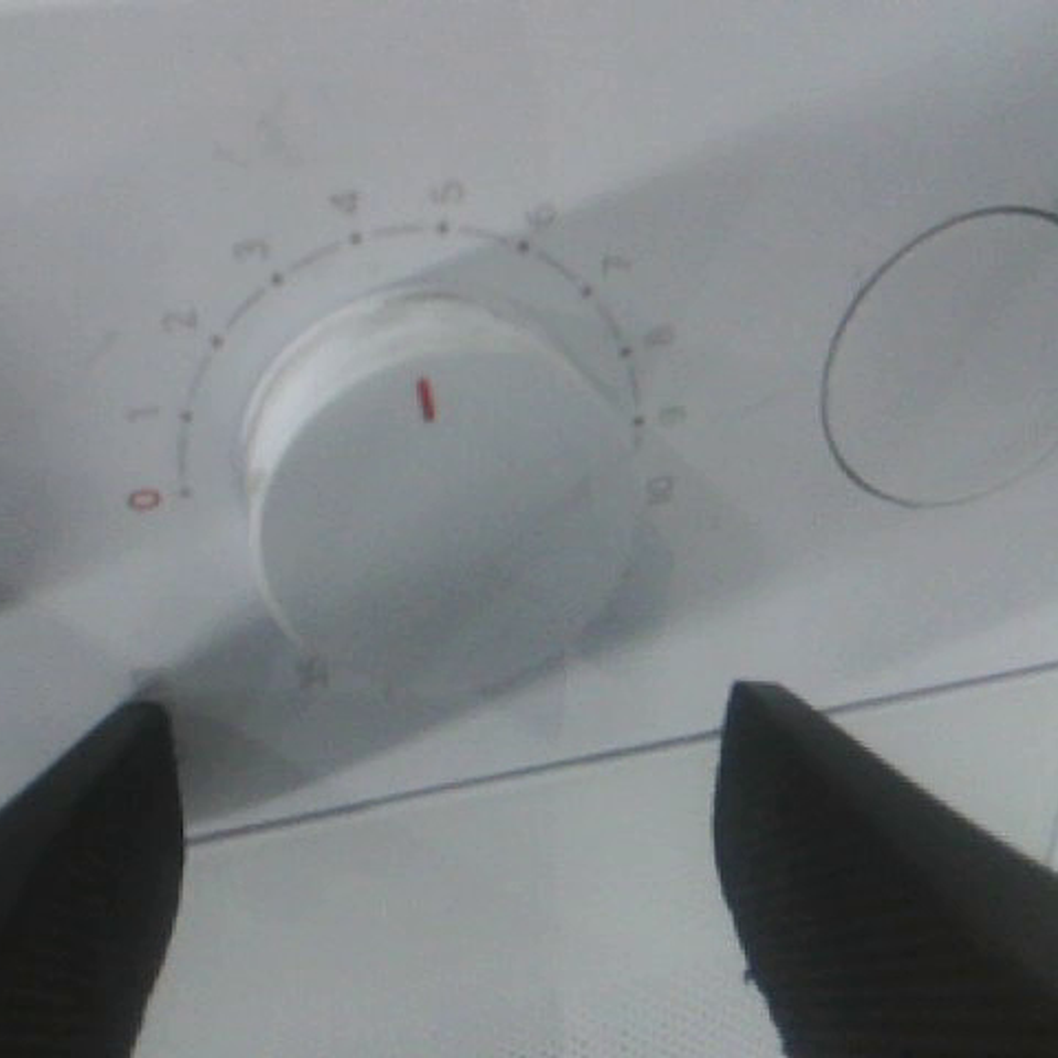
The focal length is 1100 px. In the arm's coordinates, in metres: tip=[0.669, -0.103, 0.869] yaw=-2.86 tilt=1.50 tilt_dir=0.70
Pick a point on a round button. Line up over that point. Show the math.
Round button: pixel (439, 468)
Where the gripper would land: (425, 776)
Offset right in the picture ≈ -0.006 m
Offset up in the picture ≈ 0.041 m
Picture right, in the arm's axes = (cos(yaw), sin(yaw)) = (cos(-2.86), sin(-2.86)) = (-0.961, -0.278)
Picture up, in the arm's axes = (-sin(yaw), cos(yaw)) = (0.278, -0.961)
Move = offset right * picture right + offset up * picture up = -0.006 * (-0.961, -0.278) + 0.041 * (0.278, -0.961) = (0.017, -0.038) m
New position = tip + move = (0.669, -0.103) + (0.017, -0.038) = (0.686, -0.141) m
Distance to move = sqrt(0.017^2 + (-0.038)^2) = 0.042 m
Lined up before moving (within 0.02 m)? 0.042 >= 0.02, so no
